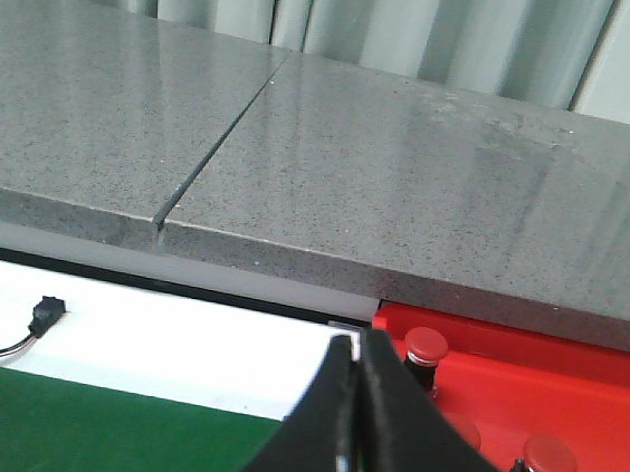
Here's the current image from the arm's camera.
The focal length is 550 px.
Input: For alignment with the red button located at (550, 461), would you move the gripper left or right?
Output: right
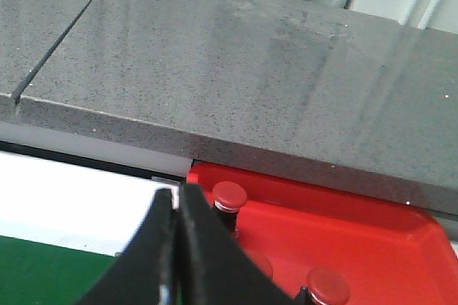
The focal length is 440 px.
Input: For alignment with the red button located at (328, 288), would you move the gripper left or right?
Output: right
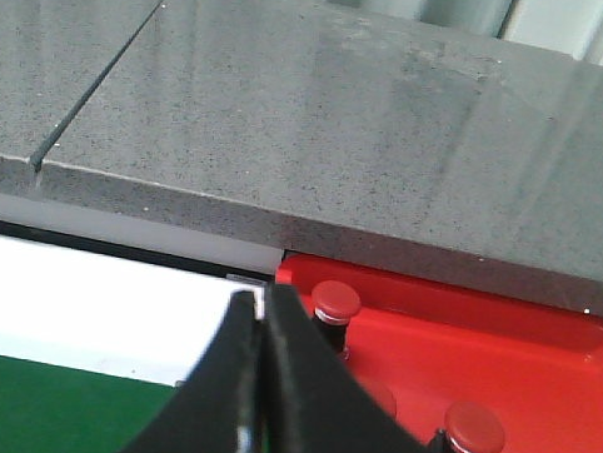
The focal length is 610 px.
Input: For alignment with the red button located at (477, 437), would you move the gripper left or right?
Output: right
